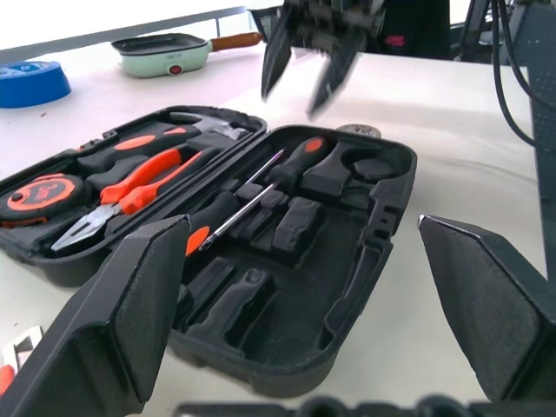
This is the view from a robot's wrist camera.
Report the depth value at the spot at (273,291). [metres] 0.197 m
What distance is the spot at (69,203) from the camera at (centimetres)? 24.2 cm
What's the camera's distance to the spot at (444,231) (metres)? 0.089 m
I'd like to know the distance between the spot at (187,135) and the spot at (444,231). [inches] 11.3 in
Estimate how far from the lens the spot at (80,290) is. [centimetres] 6.4 cm
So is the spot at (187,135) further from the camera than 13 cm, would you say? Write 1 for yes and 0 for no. 1
